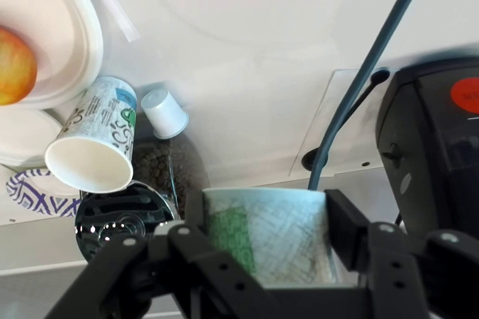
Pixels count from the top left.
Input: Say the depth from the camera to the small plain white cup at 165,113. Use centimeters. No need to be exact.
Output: 41
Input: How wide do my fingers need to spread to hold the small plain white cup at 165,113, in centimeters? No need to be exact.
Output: 4
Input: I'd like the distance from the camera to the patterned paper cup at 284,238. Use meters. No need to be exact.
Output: 0.15
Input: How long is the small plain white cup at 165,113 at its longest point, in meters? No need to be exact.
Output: 0.06
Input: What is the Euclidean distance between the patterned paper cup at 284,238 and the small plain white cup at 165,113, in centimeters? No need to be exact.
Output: 29
